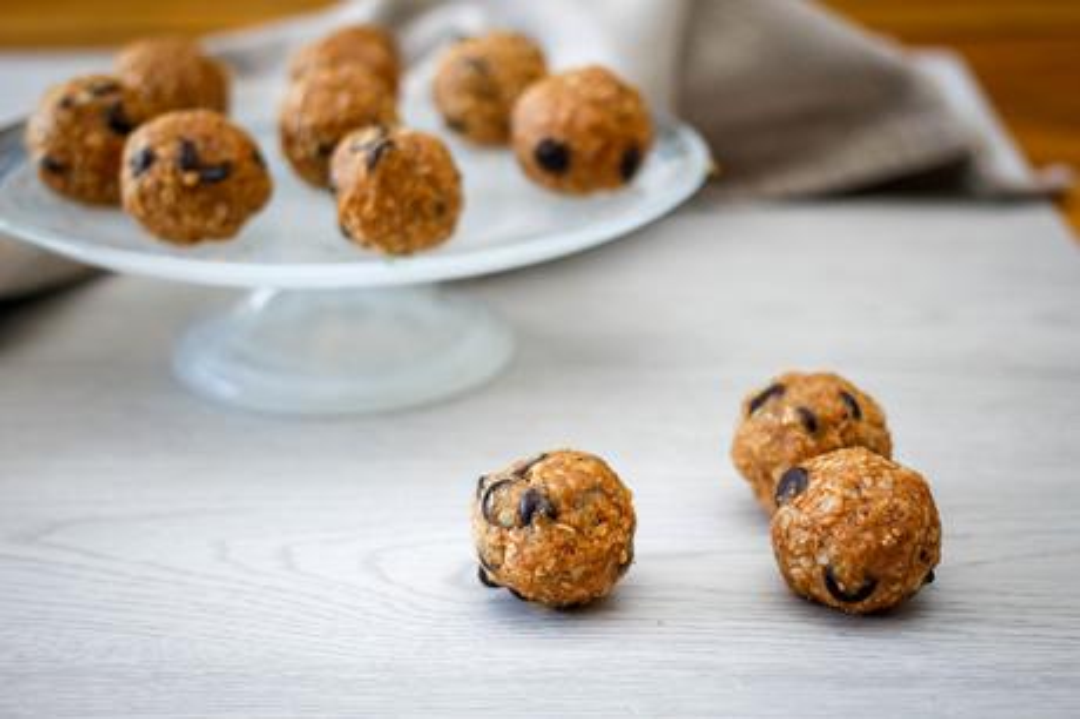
* **the oat cookie ball at <855, 532> depth estimate (centimetres):** 62
* **the cake stand base at <343, 351> depth (from camera) (centimetres):** 75
* **depth separation the spot at pixel <10, 504> to the spot at pixel <778, 304> (centimetres):** 12
* **the spot at pixel <571, 546> camera distance (centimetres):** 62
* **sensor-to-spot at pixel <534, 511> distance (centimetres):** 62
* **direct distance the spot at pixel <534, 511>–the cake stand base at <343, 351> (centimetres):** 14
